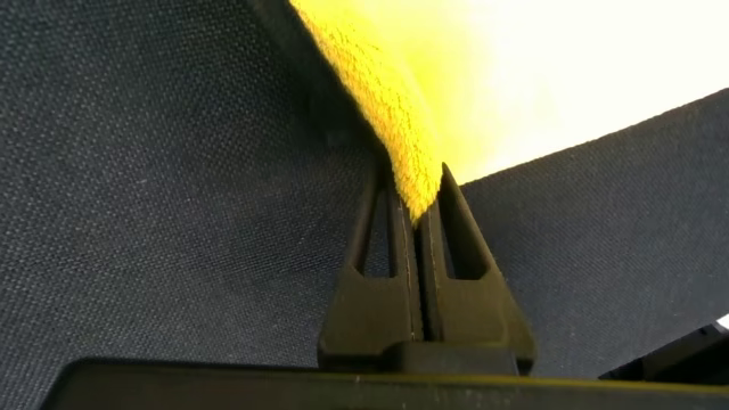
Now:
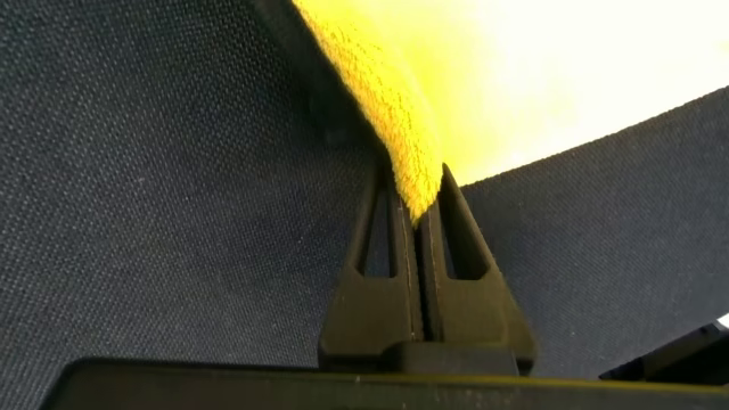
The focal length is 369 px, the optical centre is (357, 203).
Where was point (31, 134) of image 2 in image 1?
[35, 137]
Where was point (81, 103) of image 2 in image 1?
[84, 105]
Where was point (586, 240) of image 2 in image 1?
[585, 242]
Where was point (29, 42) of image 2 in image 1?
[33, 46]
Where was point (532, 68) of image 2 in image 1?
[531, 71]
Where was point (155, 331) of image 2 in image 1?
[157, 332]
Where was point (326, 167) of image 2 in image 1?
[326, 169]
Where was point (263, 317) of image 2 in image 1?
[264, 317]
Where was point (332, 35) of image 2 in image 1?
[330, 36]
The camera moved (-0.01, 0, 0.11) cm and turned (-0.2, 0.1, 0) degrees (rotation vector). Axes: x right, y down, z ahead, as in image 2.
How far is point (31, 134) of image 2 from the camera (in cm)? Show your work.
In image 1: (35, 137)
Lens distortion: small
Without the rotation = (35, 137) rotated by (0.2, -0.1, 0) degrees = (34, 136)
Parallax in x = 34 - 31 = 3 px, too small to triangulate
Estimated depth ≈ 9.8 cm
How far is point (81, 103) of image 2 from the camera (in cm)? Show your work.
In image 1: (84, 105)
Lens distortion: small
Without the rotation = (84, 105) rotated by (0.2, -0.1, 0) degrees = (83, 103)
Parallax in x = 83 - 81 = 2 px, too small to triangulate
Estimated depth ≈ 9.9 cm
